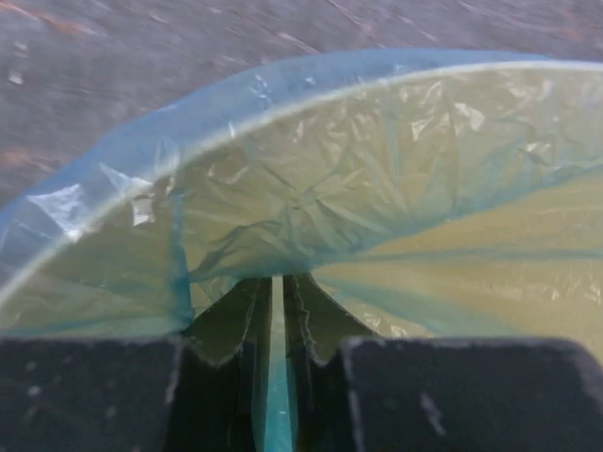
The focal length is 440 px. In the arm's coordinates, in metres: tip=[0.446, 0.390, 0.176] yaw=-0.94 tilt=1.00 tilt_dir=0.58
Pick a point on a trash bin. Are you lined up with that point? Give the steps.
Trash bin: pixel (488, 243)
Going straight down, the gripper lands at: (263, 262)
Offset right in the picture ≈ 0.075 m
Offset up in the picture ≈ 0.006 m
Picture right, in the arm's axes = (cos(yaw), sin(yaw)) = (cos(-0.94), sin(-0.94)) = (0.590, -0.808)
Picture up, in the arm's axes = (-sin(yaw), cos(yaw)) = (0.808, 0.590)
Move = offset right × picture right + offset up × picture up = 0.075 × (0.590, -0.808) + 0.006 × (0.808, 0.590) = (0.049, -0.057) m
New position = tip + move = (0.446, 0.390) + (0.049, -0.057) = (0.495, 0.333) m
Length of the move = √(0.049² + (-0.057)²) = 0.075 m
Lined up (within 0.02 m)? 0.075 ≥ 0.02, so no
